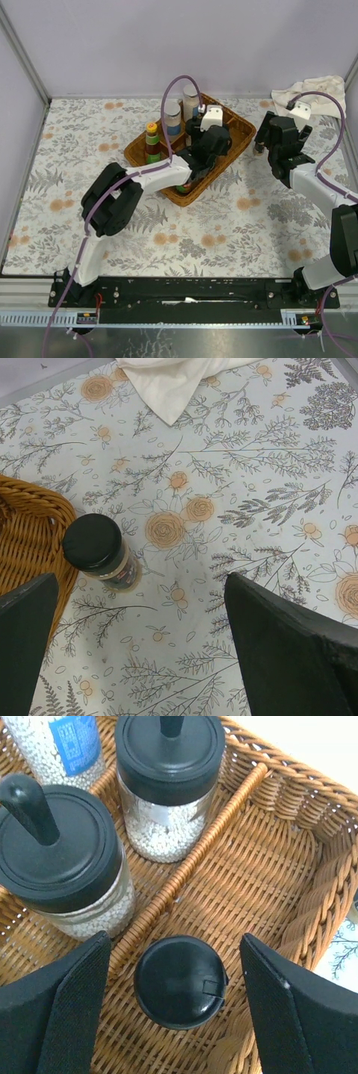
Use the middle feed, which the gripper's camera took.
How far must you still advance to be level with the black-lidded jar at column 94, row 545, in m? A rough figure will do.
0.05 meters from the fingertips.
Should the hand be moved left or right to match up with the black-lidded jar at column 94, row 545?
Confirmed: left.
